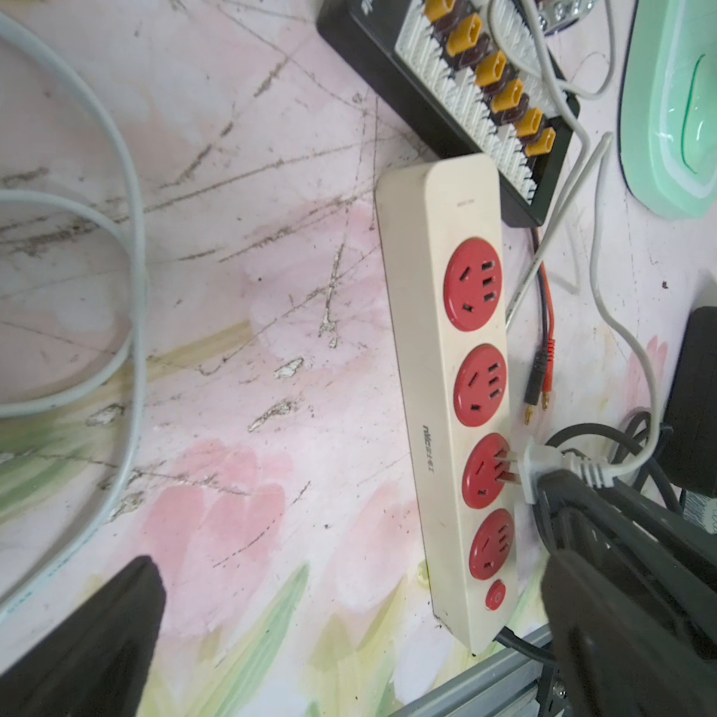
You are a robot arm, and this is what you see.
Question: Measuring the gap starting at the white plug located at x=543, y=464 and ending at the gripper, which direction would the ruler point, from the camera's view, right or left?
Answer: left

Question: If the white plug located at x=543, y=464 were pushed directly away from the centre of the photo, which way would it move in the image, right or left?
Answer: right

